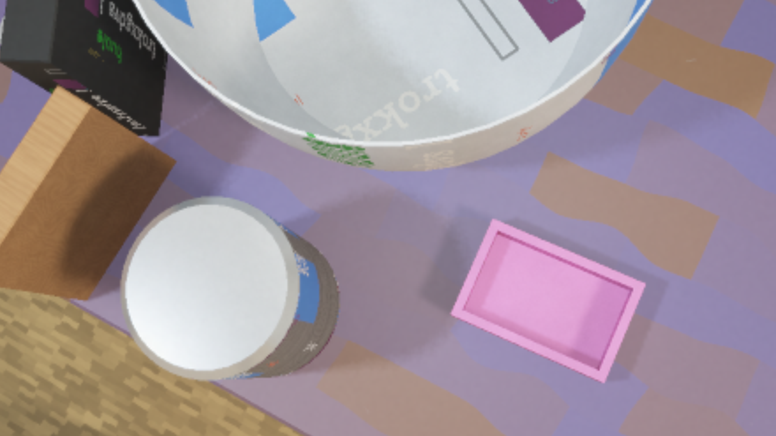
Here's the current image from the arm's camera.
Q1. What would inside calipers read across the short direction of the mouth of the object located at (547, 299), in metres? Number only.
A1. 0.042

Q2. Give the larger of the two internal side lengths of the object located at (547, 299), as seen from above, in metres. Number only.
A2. 0.070

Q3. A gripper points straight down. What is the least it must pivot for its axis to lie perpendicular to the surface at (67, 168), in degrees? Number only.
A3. 90

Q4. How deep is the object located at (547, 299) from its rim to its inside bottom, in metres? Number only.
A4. 0.015

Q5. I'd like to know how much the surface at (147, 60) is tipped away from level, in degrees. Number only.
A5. 90

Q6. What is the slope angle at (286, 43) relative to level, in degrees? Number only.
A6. 0

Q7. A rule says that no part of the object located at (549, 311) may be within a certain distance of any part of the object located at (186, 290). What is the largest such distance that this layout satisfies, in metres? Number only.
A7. 0.056

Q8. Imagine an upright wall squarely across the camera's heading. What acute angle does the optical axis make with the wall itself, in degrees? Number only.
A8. 11

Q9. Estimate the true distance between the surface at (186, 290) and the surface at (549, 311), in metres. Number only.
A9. 0.183

